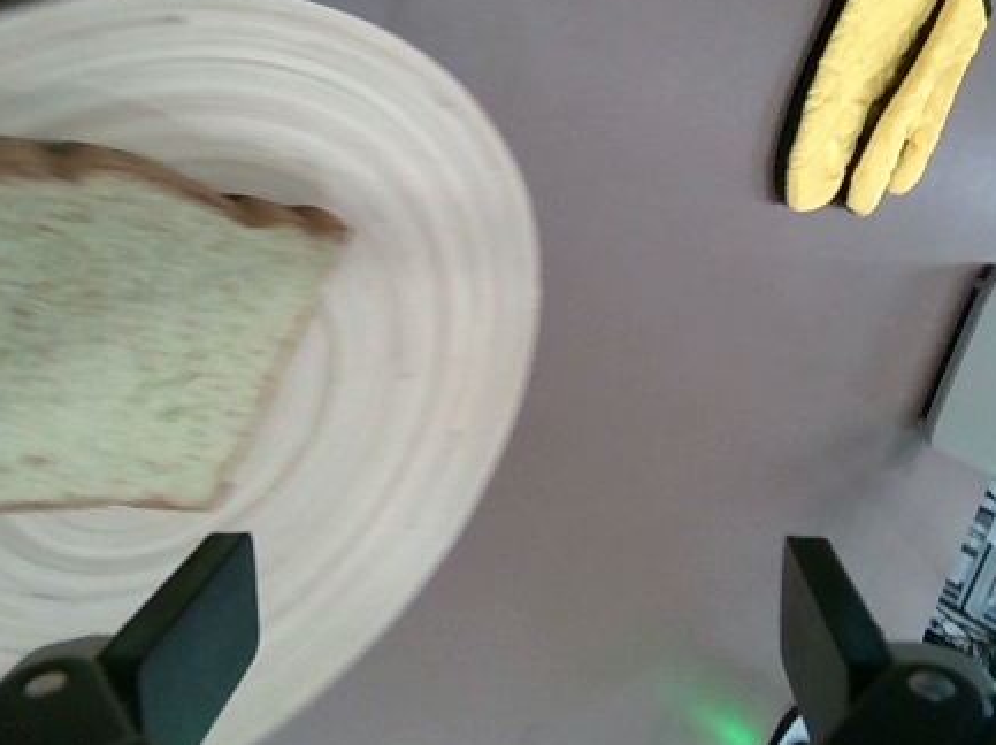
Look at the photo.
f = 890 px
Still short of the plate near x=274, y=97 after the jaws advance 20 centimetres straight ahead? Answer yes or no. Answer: no
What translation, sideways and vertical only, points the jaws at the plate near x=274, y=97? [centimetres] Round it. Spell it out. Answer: left nine centimetres / up ten centimetres
